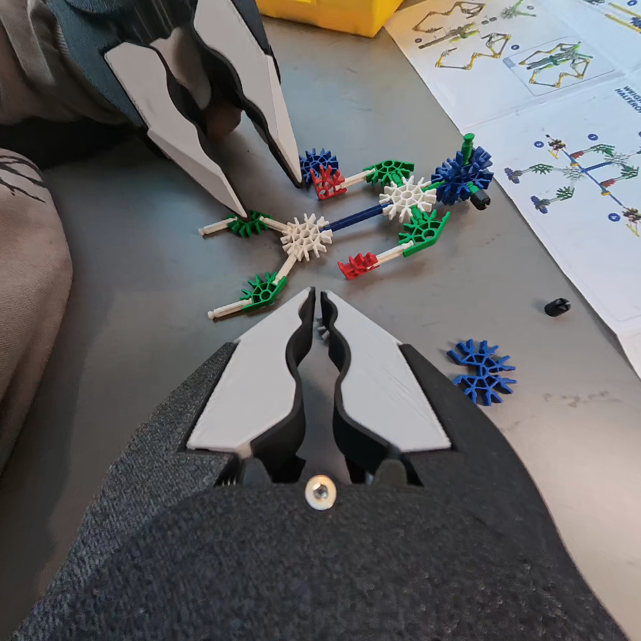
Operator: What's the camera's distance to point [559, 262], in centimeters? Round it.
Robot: 18 cm
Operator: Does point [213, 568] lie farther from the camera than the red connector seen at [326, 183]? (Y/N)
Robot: N
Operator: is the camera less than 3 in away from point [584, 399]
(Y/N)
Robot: N
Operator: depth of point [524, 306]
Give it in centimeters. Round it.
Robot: 17 cm
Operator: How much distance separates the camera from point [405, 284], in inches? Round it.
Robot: 7 in
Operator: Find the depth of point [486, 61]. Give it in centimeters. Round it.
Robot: 25 cm
